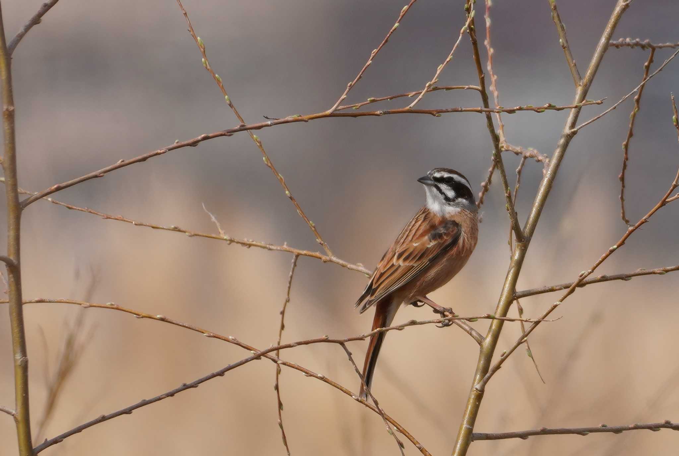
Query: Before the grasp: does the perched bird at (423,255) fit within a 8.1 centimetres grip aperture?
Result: Yep.
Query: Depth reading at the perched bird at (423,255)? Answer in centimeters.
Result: 57.9 centimetres.
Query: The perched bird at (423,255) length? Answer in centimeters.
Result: 14.8 centimetres.
